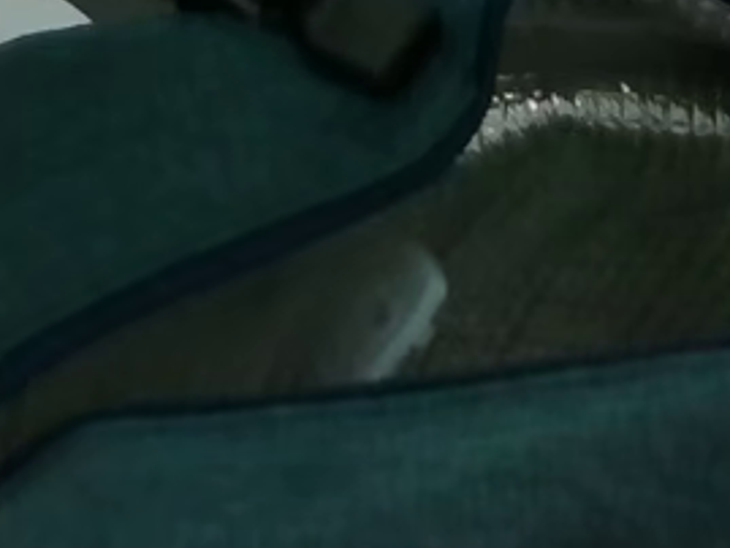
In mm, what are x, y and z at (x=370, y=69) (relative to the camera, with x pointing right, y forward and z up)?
(1, 281, 35)

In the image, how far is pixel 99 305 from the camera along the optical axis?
0.792ft

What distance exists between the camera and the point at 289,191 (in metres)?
0.258

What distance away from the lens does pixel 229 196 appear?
0.837 ft

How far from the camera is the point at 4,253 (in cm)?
24.6

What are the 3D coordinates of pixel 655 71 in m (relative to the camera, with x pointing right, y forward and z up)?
(0.050, 0.290, 0.035)

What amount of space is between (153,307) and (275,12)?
7.7cm

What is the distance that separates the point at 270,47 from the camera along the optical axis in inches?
11.39

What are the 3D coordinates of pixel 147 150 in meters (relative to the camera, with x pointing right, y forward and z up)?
(-0.034, 0.259, 0.020)

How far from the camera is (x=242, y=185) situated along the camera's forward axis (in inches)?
10.12

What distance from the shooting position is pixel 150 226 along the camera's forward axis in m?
0.249

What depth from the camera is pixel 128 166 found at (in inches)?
10.10

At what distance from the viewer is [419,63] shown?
285 millimetres
